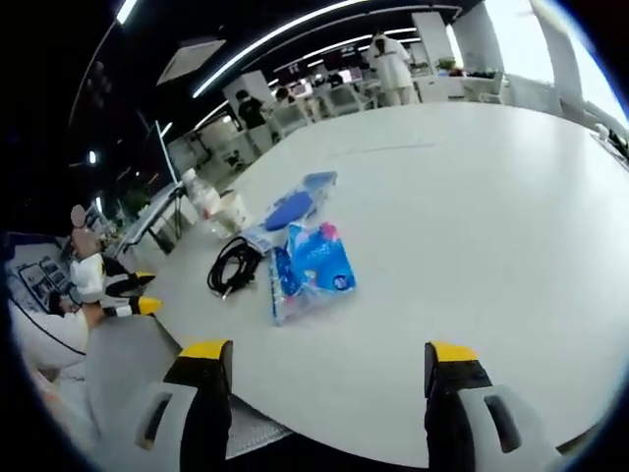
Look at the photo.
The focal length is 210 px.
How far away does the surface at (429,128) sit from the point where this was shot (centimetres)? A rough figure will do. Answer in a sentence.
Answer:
The depth of the surface at (429,128) is 50cm.
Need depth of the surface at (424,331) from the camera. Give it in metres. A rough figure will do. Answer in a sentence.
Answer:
The distance from the camera to the surface at (424,331) is 0.17m.
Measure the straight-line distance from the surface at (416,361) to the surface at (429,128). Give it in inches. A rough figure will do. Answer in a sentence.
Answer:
As the crow flies, the surface at (416,361) to the surface at (429,128) is 25in.
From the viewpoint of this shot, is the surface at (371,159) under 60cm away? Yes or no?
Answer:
yes
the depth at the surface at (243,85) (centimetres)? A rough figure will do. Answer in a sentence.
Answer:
The camera sees the surface at (243,85) at a depth of 336cm.
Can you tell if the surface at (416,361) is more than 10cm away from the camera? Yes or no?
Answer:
yes
